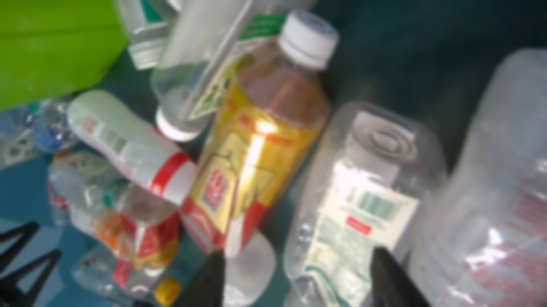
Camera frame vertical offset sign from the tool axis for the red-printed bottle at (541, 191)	Up
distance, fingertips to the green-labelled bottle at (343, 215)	49 mm
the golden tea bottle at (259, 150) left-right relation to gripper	Left
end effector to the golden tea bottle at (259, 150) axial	65 mm
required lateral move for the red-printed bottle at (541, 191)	Right
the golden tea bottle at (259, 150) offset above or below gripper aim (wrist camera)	Up 2 mm
